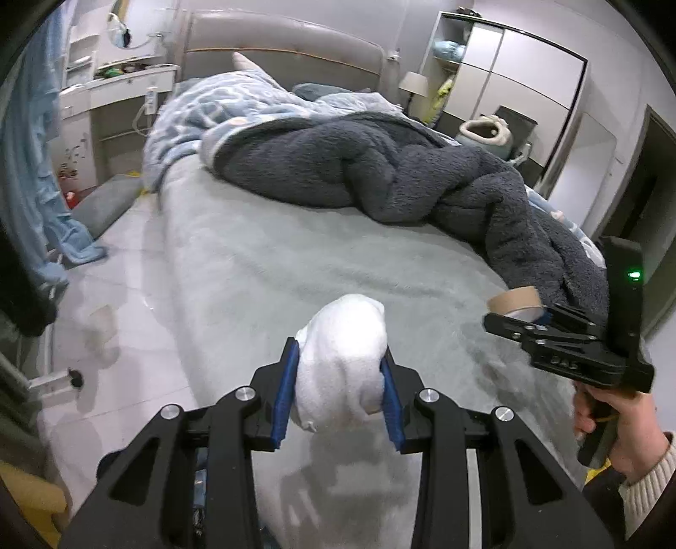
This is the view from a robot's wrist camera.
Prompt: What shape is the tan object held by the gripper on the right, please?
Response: Round, like a ring or roll

Prompt: Does the gap between the lens and the white crumpled paper wad located at (344, 342) exceed 2.1 in? Answer yes or no.
Response: Yes.

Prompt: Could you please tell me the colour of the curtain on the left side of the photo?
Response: Light blue

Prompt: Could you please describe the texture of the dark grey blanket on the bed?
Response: It has a soft, fluffy, fleece-like texture with thick folds.

